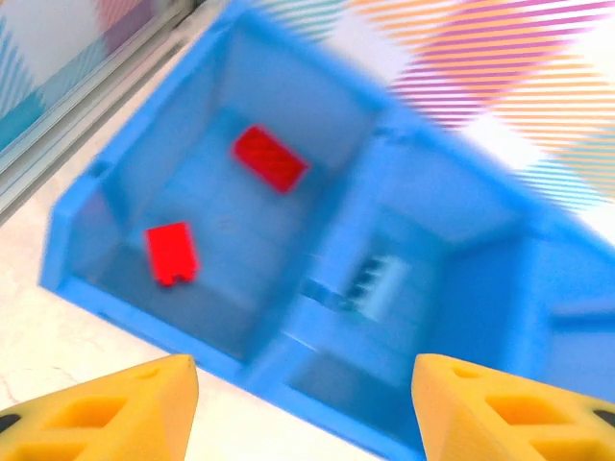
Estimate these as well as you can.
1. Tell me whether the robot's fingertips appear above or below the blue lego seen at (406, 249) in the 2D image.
below
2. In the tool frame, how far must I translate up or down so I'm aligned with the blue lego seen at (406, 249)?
down by 0.115 metres
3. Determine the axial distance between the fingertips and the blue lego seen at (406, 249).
approx. 0.274 metres
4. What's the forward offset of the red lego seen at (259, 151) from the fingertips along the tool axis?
approx. 0.274 metres
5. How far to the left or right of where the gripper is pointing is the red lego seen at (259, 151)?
left by 0.038 metres
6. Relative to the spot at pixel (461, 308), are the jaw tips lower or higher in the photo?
lower
